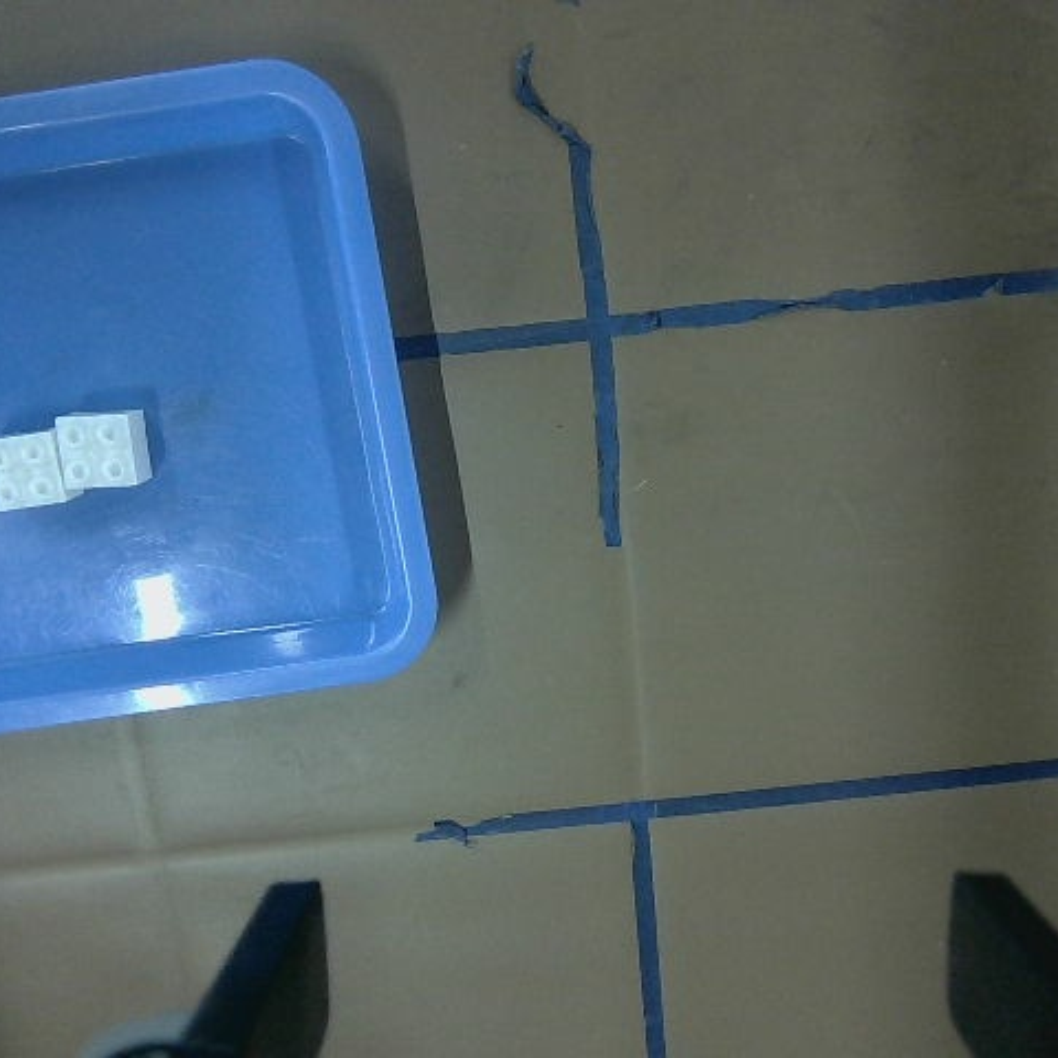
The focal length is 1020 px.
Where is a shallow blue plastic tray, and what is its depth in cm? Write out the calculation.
Location: (150, 243)
Endpoints: (60, 90), (145, 710)
Span in pixels = sqrt((145 - 60)^2 + (710 - 90)^2) = 626 px
Real span: about 26.4 cm
Distance from the camera = focal length * real span / span in pixels = 1020 * 26.4 / 626 = 43.0 cm
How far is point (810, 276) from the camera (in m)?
0.45
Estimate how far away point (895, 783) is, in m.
0.51
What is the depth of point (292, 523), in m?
0.47
